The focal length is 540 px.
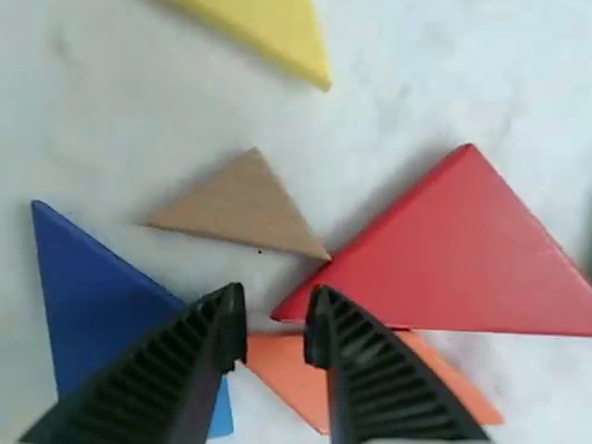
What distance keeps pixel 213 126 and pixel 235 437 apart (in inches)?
3.37

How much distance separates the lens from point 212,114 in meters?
0.15

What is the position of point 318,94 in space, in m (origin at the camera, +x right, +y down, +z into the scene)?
(0.006, -0.036, 0.153)

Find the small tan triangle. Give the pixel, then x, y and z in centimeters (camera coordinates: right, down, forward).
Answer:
[238, 208], at (-1.5, -0.4, 14.6)

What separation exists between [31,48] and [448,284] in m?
0.13

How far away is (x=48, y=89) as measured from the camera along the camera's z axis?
14.0 centimetres

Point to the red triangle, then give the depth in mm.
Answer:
(456, 252), 155 mm

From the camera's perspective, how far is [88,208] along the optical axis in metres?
0.14

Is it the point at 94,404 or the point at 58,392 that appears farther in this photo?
the point at 58,392

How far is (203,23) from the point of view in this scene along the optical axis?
148 mm

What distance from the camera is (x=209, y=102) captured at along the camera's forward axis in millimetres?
148

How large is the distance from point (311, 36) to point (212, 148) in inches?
1.58

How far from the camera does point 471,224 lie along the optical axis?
15.5 centimetres

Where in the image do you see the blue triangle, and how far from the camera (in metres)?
[94,300], 0.140 metres

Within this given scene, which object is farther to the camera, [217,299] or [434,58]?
[434,58]

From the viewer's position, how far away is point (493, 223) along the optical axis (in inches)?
6.14

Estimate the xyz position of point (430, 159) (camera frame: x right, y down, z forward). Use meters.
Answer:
(0.038, -0.018, 0.160)

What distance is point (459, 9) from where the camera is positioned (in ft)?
0.53

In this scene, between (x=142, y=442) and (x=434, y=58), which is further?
(x=434, y=58)

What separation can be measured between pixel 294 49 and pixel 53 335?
0.10 meters
